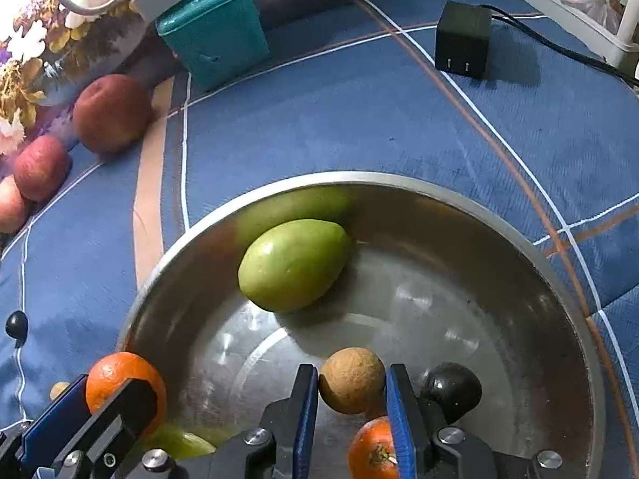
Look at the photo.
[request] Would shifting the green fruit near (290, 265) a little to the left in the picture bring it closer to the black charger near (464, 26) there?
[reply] no
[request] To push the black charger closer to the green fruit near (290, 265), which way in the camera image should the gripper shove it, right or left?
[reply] left
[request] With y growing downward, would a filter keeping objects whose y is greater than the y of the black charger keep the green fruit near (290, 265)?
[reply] yes
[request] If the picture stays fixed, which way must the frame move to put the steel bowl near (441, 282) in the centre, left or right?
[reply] right
